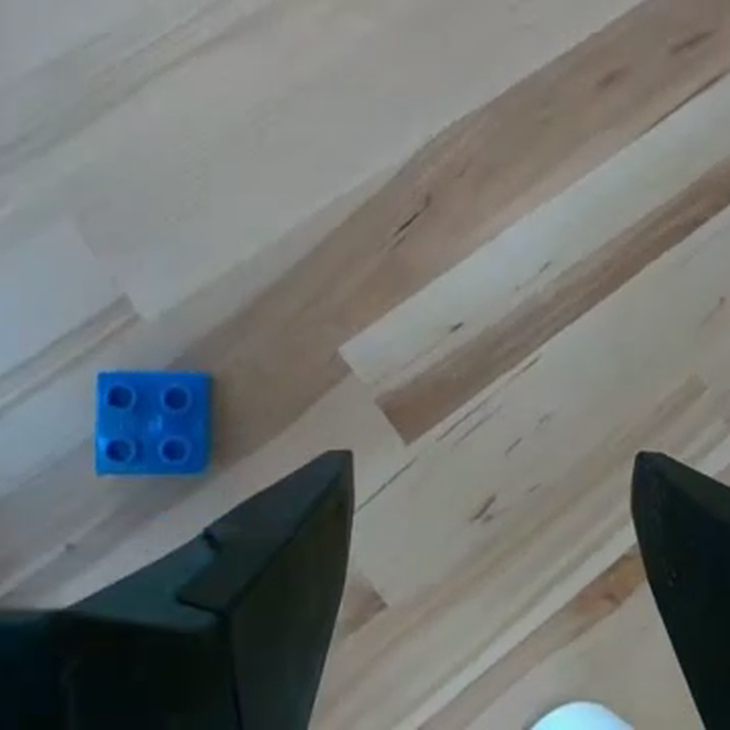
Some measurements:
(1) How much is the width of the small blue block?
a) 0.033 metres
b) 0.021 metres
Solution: a
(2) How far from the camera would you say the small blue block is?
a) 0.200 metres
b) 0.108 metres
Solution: a
